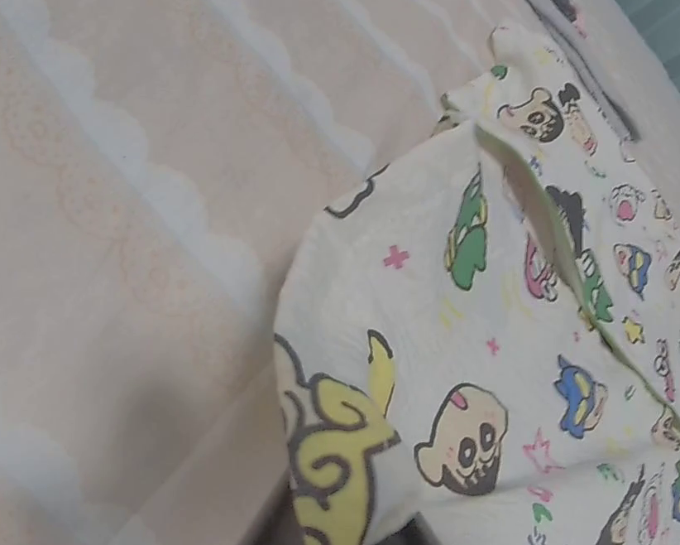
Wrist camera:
The surface at [27, 376] vs the surface at [252, 492]: is the first one nearer the camera?
Yes
In three-dimensional space, how far apart are the surface at [590, 307] and the surface at [110, 466]?
225 millimeters
What's the camera depth reading for the surface at [590, 307]?
211 millimeters
Tell me how far into the scene the surface at [110, 466] sits, measured from the camera.
100 millimeters
Who is nearer to the camera, the surface at [227, 542] or the surface at [228, 54]?
The surface at [227, 542]
Report the depth value at the surface at [149, 38].
134 millimeters
